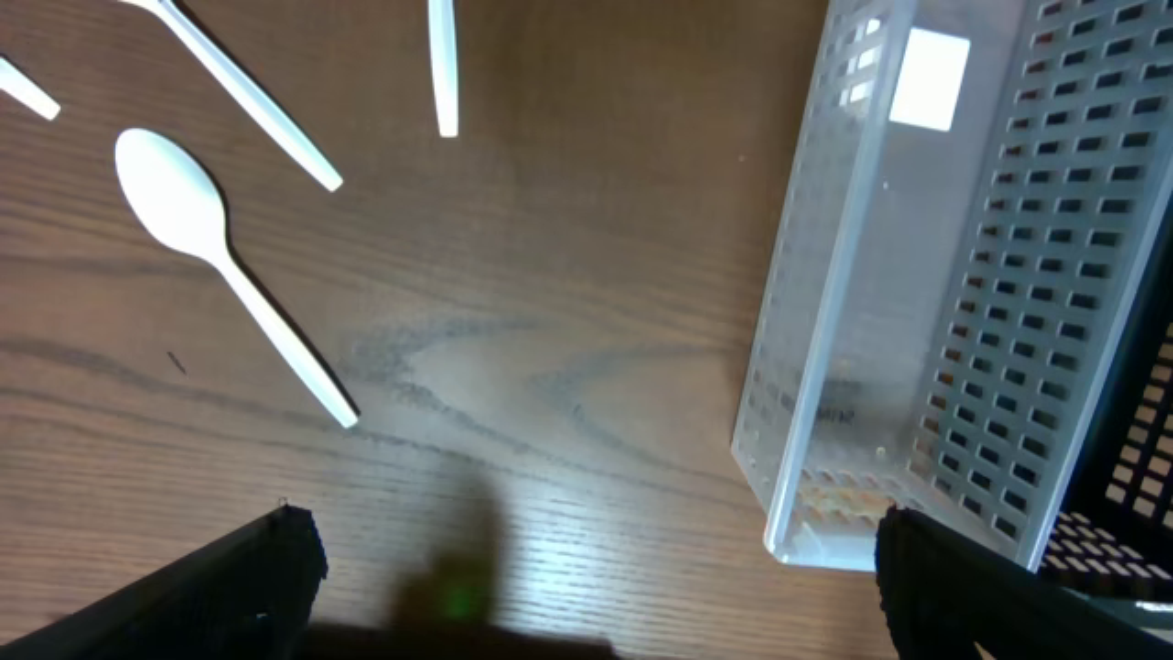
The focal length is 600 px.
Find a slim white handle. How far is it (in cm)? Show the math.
Location: (306, 367)
Endpoints: (218, 260), (354, 424)
Apparent size = √((354 - 218)² + (424 - 260)²) = 213 px
True size ≈ 10.2 cm
Distance from the camera = focal length × true size / apparent size = 600 × 10.2 / 213 = 28.7 cm
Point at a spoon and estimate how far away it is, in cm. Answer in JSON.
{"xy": [169, 189], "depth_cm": 27.4}
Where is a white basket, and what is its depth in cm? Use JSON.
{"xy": [966, 231], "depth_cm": 31.9}
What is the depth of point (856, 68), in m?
0.243
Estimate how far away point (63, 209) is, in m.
0.271
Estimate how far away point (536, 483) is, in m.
0.326
